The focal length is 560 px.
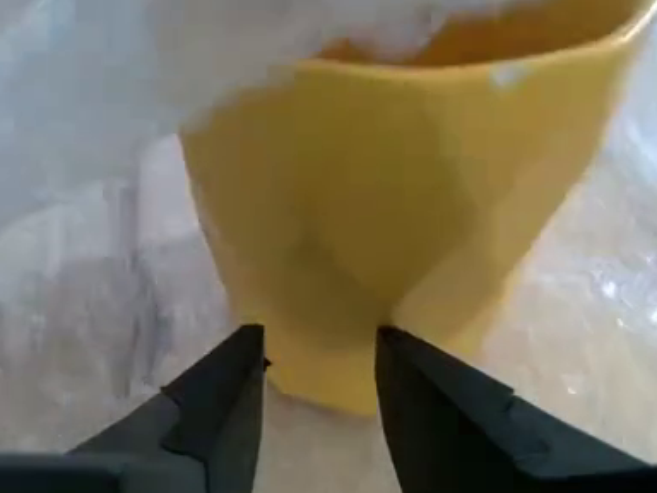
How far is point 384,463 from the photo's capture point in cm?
14.8

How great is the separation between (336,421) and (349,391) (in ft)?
0.066

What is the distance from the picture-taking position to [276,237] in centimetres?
10.3

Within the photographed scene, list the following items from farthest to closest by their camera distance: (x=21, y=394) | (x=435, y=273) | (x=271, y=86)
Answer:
(x=21, y=394)
(x=435, y=273)
(x=271, y=86)

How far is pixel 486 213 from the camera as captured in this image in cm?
9.7

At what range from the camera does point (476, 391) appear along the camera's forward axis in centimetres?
7.7

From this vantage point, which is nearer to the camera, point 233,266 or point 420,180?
point 420,180

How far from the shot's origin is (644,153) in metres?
0.227

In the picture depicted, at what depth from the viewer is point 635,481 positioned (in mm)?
41

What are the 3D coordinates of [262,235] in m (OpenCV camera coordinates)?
(-0.013, -0.002, 0.105)

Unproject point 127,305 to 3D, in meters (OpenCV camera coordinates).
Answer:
(-0.065, 0.019, 0.173)

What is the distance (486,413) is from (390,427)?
0.029m

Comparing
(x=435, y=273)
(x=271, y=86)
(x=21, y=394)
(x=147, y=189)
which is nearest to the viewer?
(x=271, y=86)

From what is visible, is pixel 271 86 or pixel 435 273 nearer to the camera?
pixel 271 86

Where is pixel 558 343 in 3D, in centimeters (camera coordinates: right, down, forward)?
(6.9, 2.9, 17.3)

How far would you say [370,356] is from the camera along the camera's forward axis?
0.124 meters

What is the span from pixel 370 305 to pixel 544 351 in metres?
0.084

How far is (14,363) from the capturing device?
0.159 m

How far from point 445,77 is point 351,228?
3.0 cm

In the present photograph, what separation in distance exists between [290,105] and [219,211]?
0.032m

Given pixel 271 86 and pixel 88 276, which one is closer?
pixel 271 86

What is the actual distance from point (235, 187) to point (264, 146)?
13 millimetres

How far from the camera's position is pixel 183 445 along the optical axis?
6.0 cm
